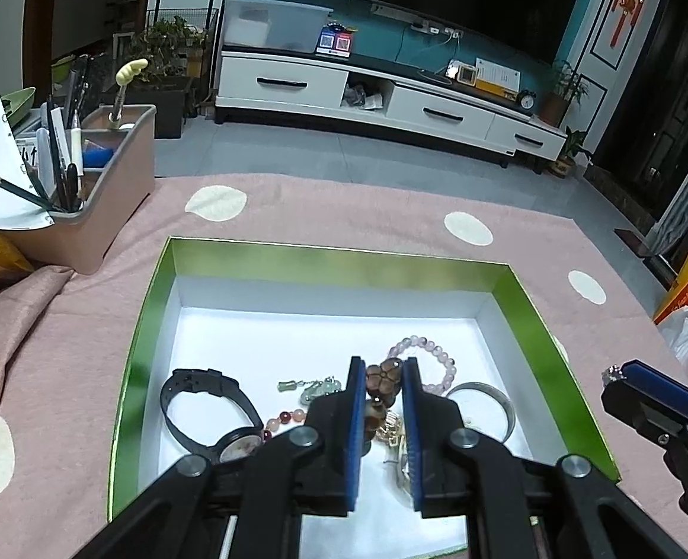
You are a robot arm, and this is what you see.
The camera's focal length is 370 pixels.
Give me the depth of the point at x=451, y=419. Answer in cm. 8 cm
Give me the depth of the point at x=374, y=149. Answer in cm. 172 cm
Give me the depth of the point at x=598, y=197. Answer in cm. 217 cm
Give me the depth of the point at x=550, y=150. Answer in cm. 192 cm
